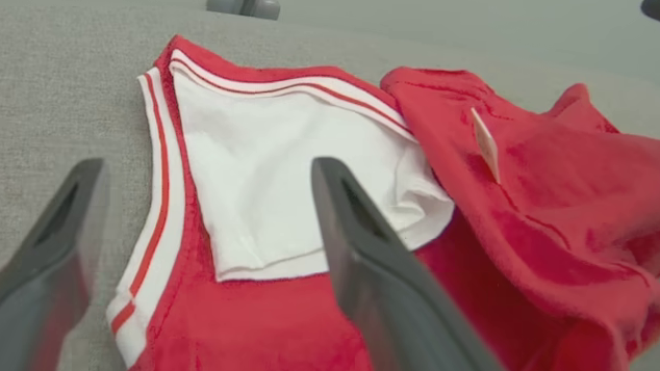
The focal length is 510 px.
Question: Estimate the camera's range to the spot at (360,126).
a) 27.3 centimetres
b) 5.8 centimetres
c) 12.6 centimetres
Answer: a

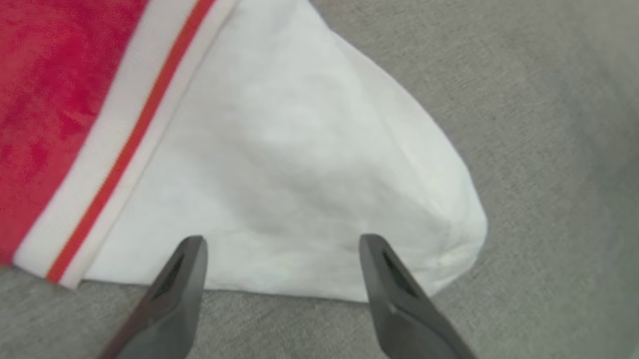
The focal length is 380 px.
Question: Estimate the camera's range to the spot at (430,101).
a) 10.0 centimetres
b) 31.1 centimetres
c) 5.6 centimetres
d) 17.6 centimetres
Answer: d

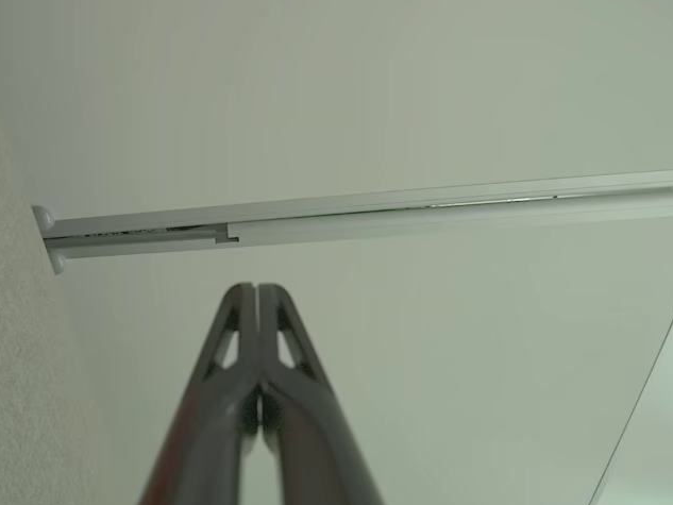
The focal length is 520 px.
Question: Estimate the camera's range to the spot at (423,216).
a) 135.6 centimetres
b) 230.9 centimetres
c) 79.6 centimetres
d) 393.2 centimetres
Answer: c

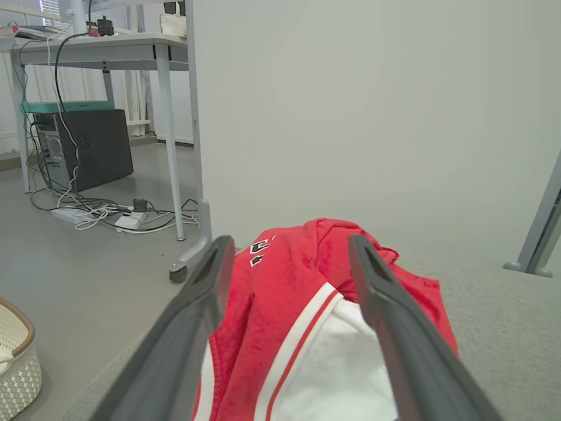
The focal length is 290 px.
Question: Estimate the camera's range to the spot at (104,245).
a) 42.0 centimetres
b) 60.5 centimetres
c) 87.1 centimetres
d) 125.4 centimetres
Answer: d

